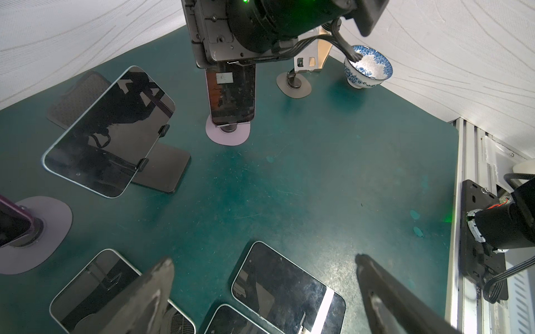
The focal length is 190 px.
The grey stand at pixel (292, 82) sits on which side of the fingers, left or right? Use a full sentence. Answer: Measured against the claw, the grey stand at pixel (292, 82) lies right.
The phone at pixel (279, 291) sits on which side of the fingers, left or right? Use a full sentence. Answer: Measured against the claw, the phone at pixel (279, 291) lies right.
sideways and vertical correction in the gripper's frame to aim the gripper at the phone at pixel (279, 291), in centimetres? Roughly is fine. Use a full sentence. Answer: It's 2 centimetres right and 16 centimetres down in the gripper's frame.
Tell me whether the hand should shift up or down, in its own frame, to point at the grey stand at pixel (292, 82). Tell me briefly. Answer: It's up in the gripper's frame.
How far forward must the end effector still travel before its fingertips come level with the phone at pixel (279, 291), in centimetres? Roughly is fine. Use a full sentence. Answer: The forward offset of the phone at pixel (279, 291) from the gripper's fingertips along the gripper's axis is 8 centimetres.
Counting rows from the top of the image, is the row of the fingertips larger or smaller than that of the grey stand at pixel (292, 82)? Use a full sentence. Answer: The row number is larger for the fingertips.
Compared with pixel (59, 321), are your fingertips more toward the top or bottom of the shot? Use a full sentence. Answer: The fingertips are nearer the top of the shot than pixel (59, 321).
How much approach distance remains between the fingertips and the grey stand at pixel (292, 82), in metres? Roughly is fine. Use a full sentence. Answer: The approach depth from the fingertips to the grey stand at pixel (292, 82) is about 0.41 metres.
